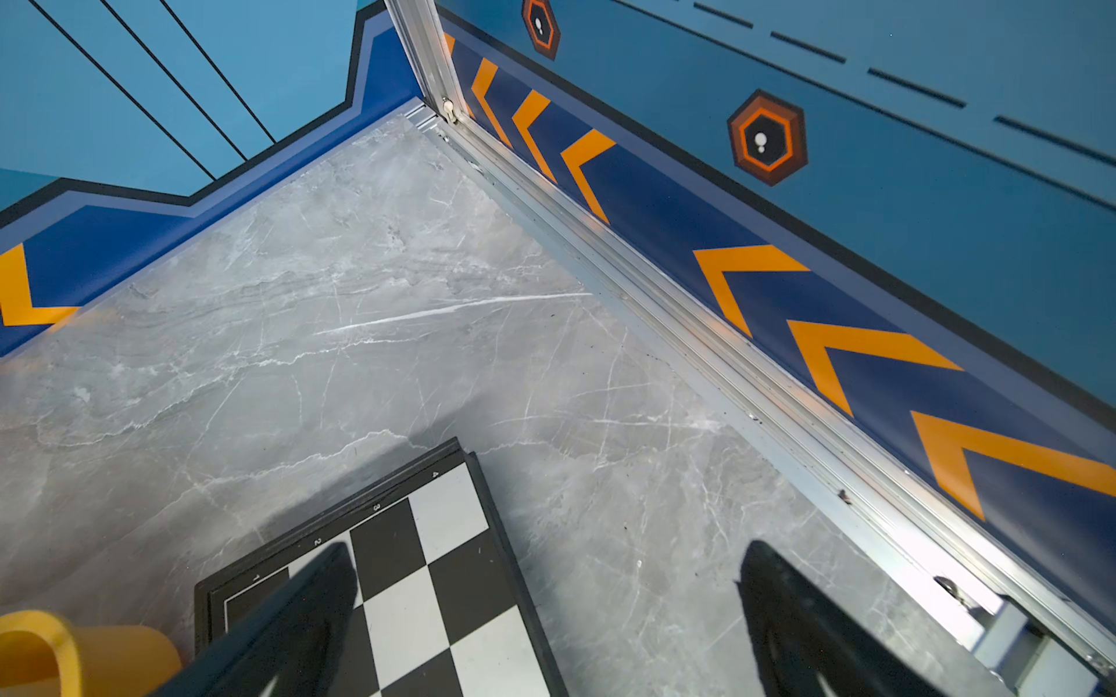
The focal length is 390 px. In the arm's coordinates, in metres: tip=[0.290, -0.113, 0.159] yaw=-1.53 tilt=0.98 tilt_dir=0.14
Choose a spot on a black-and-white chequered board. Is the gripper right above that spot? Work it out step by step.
Black-and-white chequered board: pixel (423, 574)
Spot straight below the gripper: (588, 571)
Error right in the picture ≈ -0.082 m
Error up in the picture ≈ -0.002 m
Picture right, in the arm's axes = (cos(yaw), sin(yaw)) = (cos(-1.53), sin(-1.53)) = (0.041, -0.999)
Picture up, in the arm's axes = (-sin(yaw), cos(yaw)) = (0.999, 0.041)
Move = error right × picture right + error up × picture up = -0.082 × (0.041, -0.999) + (-0.002) × (0.999, 0.041) = (-0.005, 0.082) m
New position = tip + move = (0.290, -0.113) + (-0.005, 0.082) = (0.285, -0.031) m
Distance to move = √((-0.005)² + 0.082²) = 0.082 m
Lined up (within 0.02 m)? 0.082 ≥ 0.02, so no
